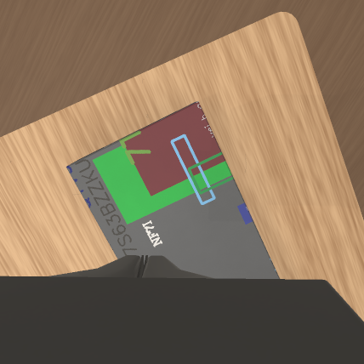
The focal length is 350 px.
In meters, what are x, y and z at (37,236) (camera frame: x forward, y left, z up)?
(0.288, 0.118, -0.044)

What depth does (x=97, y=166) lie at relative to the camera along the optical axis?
0.238 meters

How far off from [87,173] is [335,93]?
0.195 meters

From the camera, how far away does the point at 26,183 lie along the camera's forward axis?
27.8 centimetres

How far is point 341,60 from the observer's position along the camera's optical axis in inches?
10.49

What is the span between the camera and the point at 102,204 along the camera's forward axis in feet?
0.799

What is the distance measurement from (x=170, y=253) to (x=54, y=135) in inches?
5.01

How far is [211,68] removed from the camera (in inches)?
10.40

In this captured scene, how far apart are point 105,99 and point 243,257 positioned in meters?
0.156

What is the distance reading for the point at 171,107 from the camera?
10.60 inches

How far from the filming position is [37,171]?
27.6cm

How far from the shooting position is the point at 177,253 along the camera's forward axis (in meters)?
0.253

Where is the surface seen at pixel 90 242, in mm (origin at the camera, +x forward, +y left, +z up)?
(290, 76, -50)

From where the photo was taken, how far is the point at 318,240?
0.295 meters

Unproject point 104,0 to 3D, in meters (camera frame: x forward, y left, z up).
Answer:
(0.253, 0.055, 0.130)
